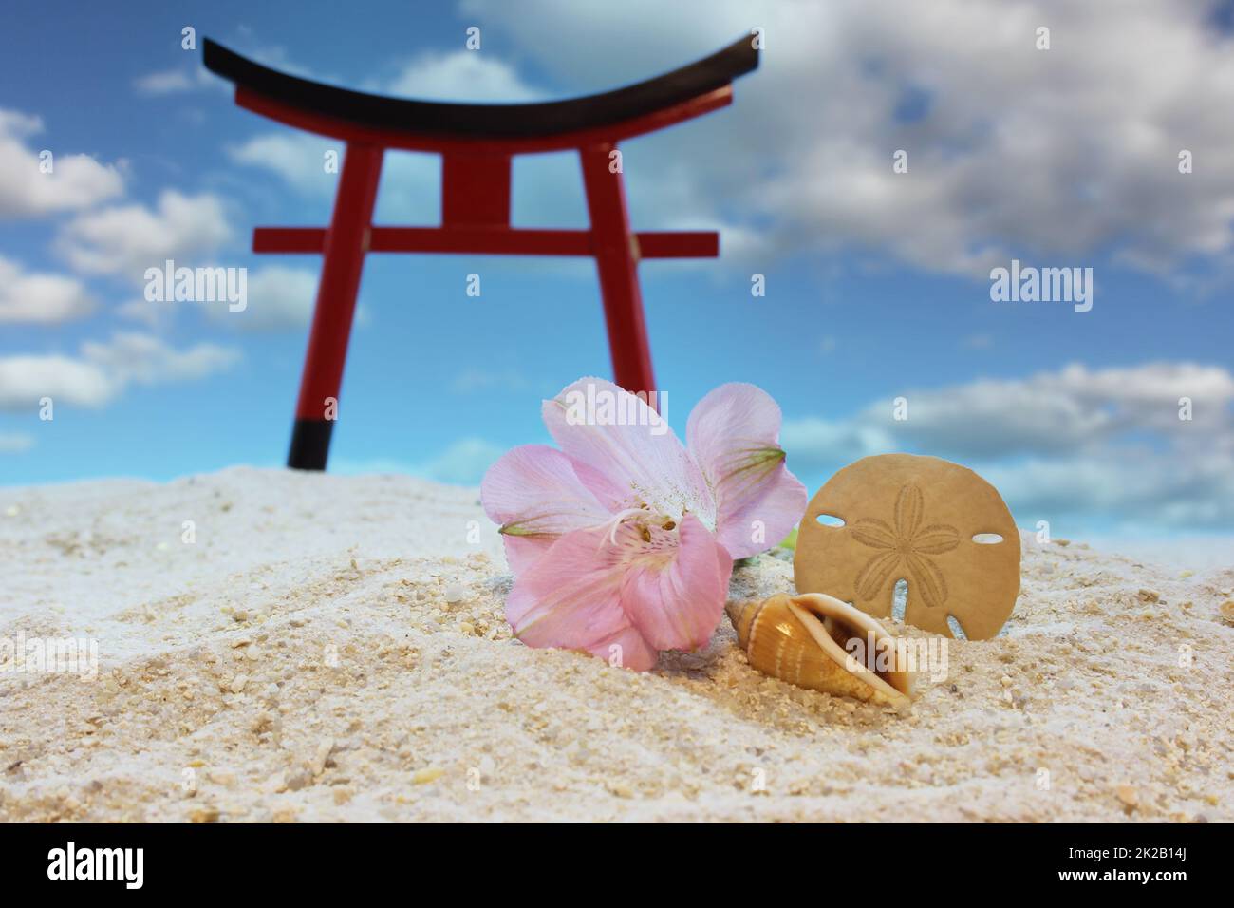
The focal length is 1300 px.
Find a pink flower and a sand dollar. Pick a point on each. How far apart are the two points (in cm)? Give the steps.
Pink flower: at (637, 519), depth ≈ 30.1 cm
Sand dollar: at (912, 542), depth ≈ 33.5 cm
Gap across the image ≈ 7.2 cm
Depth gap = 33.5 - 30.1 = 3.4 cm
Total distance = √(gap across the image² + depth gap²) = √(7.2² + 3.4²) = 8.0 cm
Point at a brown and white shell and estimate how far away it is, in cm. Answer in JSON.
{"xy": [822, 648], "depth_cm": 28.6}
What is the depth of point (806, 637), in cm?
28.8
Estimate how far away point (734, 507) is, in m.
0.302
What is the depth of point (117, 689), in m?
0.301
